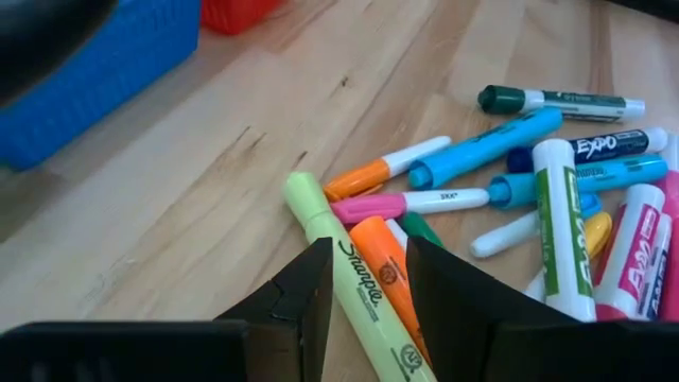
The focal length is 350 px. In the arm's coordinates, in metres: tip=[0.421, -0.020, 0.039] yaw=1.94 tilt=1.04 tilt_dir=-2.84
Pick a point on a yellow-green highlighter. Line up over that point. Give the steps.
Yellow-green highlighter: at (355, 281)
Going straight down, the gripper lands at: (359, 291)
Offset right in the picture ≈ -0.001 m
Offset up in the picture ≈ 0.004 m
Picture right, in the arm's axes = (cos(yaw), sin(yaw)) = (cos(1.94), sin(1.94)) = (-0.361, 0.933)
Picture up, in the arm's axes = (-sin(yaw), cos(yaw)) = (-0.933, -0.361)
Move = offset right × picture right + offset up × picture up = -0.001 × (-0.361, 0.933) + 0.004 × (-0.933, -0.361) = (-0.003, -0.002) m
Target = tip + move = (0.421, -0.020) + (-0.003, -0.002) = (0.418, -0.022) m
Length of the move = √((-0.003)² + (-0.002)²) = 0.004 m
Lined up already (within 0.02 m)? 0.004 < 0.02, so yes
